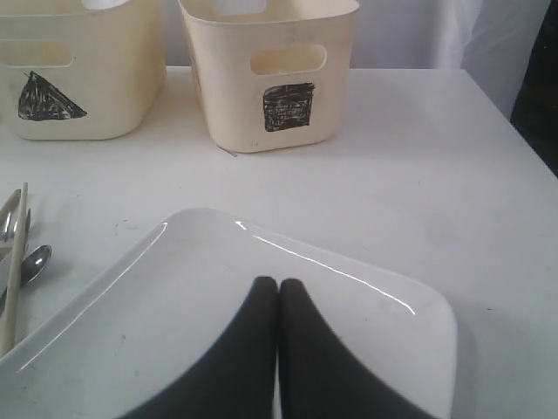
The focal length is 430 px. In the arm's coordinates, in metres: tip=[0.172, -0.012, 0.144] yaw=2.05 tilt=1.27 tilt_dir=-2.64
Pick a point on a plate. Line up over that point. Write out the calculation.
Plate: pixel (227, 297)
Where the gripper would land: below the picture
Gap right in the picture: about -0.047 m
Gap up in the picture: about 0.142 m
Picture right, in the arm's axes = (cos(yaw), sin(yaw)) = (cos(2.05), sin(2.05)) = (-0.461, 0.887)
Picture up, in the arm's axes = (-sin(yaw), cos(yaw)) = (-0.887, -0.461)
Move = gap right * picture right + gap up * picture up = -0.047 * (-0.461, 0.887) + 0.142 * (-0.887, -0.461) = (-0.104, -0.107) m
Target = tip + move = (0.172, -0.012) + (-0.104, -0.107) = (0.068, -0.119) m
Length of the move = sqrt((-0.104)^2 + (-0.107)^2) = 0.149 m
Lined up to begin with (within 0.02 m)? 0.149 >= 0.02, so no
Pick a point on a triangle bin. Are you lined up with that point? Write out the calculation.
Triangle bin: pixel (83, 78)
Where the gripper would land: below the picture
Gap right in the picture: about -0.212 m
Gap up in the picture: about 0.371 m
Picture right, in the arm's axes = (cos(yaw), sin(yaw)) = (cos(2.05), sin(2.05)) = (-0.461, 0.887)
Picture up, in the arm's axes = (-sin(yaw), cos(yaw)) = (-0.887, -0.461)
Move = gap right * picture right + gap up * picture up = -0.212 * (-0.461, 0.887) + 0.371 * (-0.887, -0.461) = (-0.231, -0.359) m
Target = tip + move = (0.172, -0.012) + (-0.231, -0.359) = (-0.059, -0.371) m
Length of the move = sqrt((-0.231)^2 + (-0.359)^2) = 0.427 m
Lined up (within 0.02 m)? 0.427 >= 0.02, so no
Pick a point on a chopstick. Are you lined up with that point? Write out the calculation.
Chopstick: pixel (15, 271)
Where the gripper would land: below the picture
Gap right in the picture: about -0.220 m
Gap up in the picture: about 0.165 m
Picture right, in the arm's axes = (cos(yaw), sin(yaw)) = (cos(2.05), sin(2.05)) = (-0.461, 0.887)
Picture up, in the arm's axes = (-sin(yaw), cos(yaw)) = (-0.887, -0.461)
Move = gap right * picture right + gap up * picture up = -0.220 * (-0.461, 0.887) + 0.165 * (-0.887, -0.461) = (-0.045, -0.271) m
Target = tip + move = (0.172, -0.012) + (-0.045, -0.271) = (0.127, -0.283) m
Length of the move = sqrt((-0.045)^2 + (-0.271)^2) = 0.275 m
Lined up (within 0.02 m)? 0.275 >= 0.02, so no
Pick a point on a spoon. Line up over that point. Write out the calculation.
Spoon: pixel (32, 263)
Where the gripper would land: below the picture
Gap right in the picture: about -0.211 m
Gap up in the picture: about 0.176 m
Picture right, in the arm's axes = (cos(yaw), sin(yaw)) = (cos(2.05), sin(2.05)) = (-0.461, 0.887)
Picture up, in the arm's axes = (-sin(yaw), cos(yaw)) = (-0.887, -0.461)
Move = gap right * picture right + gap up * picture up = -0.211 * (-0.461, 0.887) + 0.176 * (-0.887, -0.461) = (-0.059, -0.268) m
Target = tip + move = (0.172, -0.012) + (-0.059, -0.268) = (0.113, -0.280) m
Length of the move = sqrt((-0.059)^2 + (-0.268)^2) = 0.274 m
Lined up to begin with (within 0.02 m)? 0.274 >= 0.02, so no
